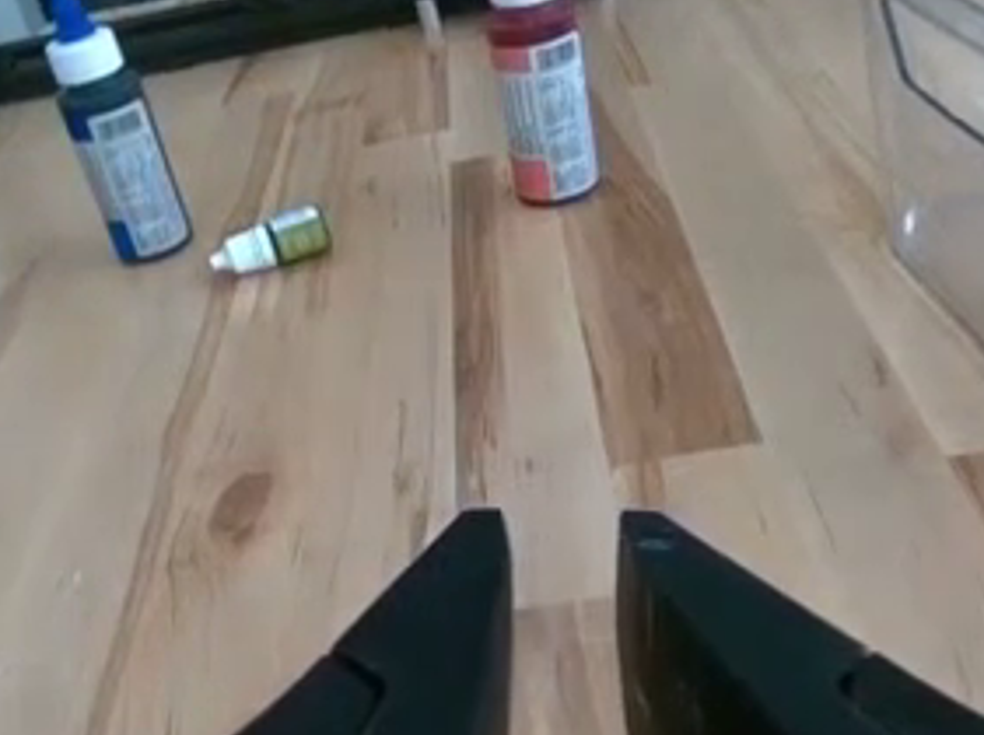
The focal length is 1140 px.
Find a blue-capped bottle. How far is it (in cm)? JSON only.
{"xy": [106, 110], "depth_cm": 45.9}
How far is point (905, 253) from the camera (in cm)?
38.3
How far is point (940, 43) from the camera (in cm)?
31.0
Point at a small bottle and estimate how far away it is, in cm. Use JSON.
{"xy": [534, 19], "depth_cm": 42.7}
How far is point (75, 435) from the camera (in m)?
0.392
